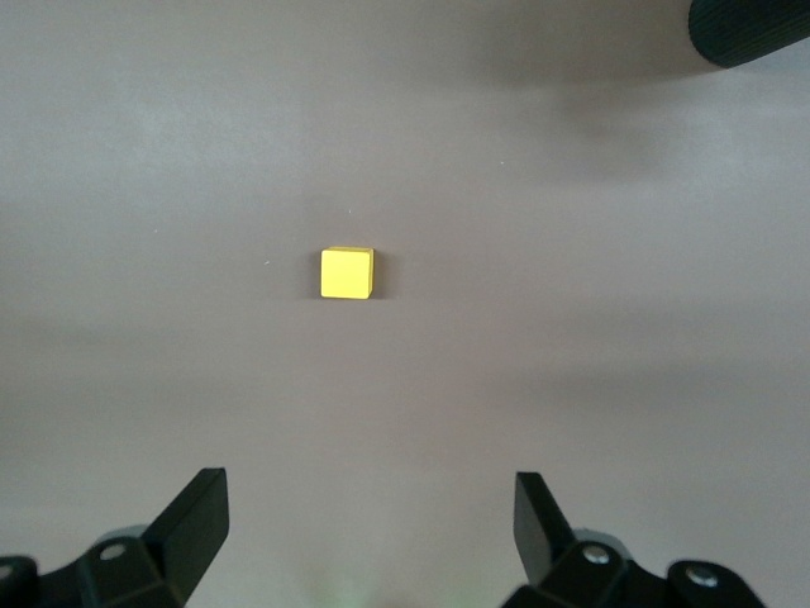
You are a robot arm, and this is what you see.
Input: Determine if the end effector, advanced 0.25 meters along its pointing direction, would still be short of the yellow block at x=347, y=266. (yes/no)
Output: yes
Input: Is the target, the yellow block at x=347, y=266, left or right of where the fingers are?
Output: That's left.
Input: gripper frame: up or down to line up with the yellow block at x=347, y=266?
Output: Shift up.
